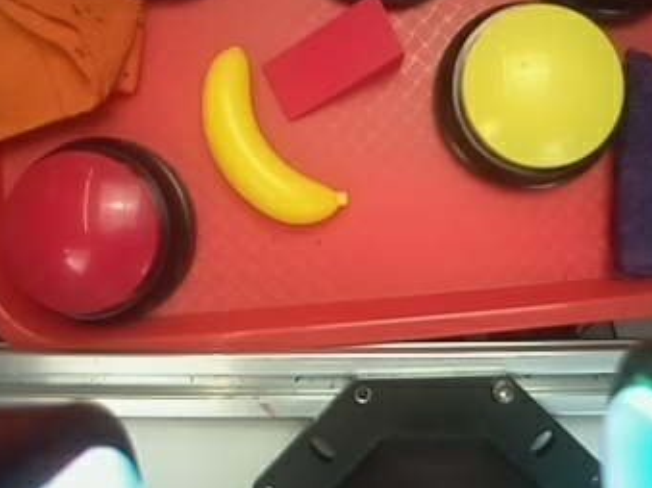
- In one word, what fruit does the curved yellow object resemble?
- Banana
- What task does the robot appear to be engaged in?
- Manipulating objects on a tabletop tray
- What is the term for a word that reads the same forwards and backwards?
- A palindrome
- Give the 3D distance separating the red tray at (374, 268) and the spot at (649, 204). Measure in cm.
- 13.6 centimetres.
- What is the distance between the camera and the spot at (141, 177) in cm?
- 28.8 centimetres.
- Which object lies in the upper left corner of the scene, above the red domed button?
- An orange cloth lies above the red domed button.
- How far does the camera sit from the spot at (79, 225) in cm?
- 27.7 centimetres.
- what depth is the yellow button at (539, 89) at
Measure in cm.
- 26.8 centimetres.
